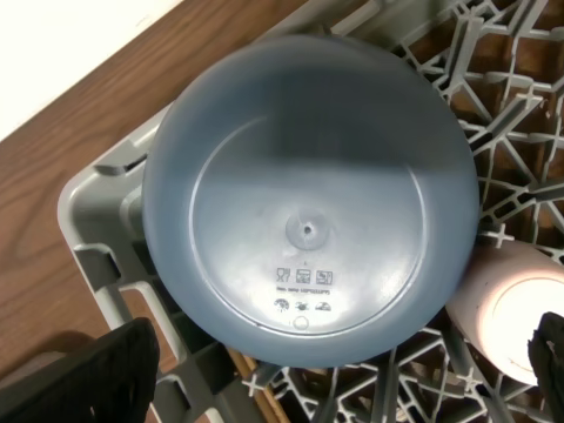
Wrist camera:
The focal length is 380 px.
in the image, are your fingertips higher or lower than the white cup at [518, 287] Lower
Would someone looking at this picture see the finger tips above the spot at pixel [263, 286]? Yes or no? No
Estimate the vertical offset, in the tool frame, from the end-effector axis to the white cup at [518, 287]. Down by 0.036 m
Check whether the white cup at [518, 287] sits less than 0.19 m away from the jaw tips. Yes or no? Yes
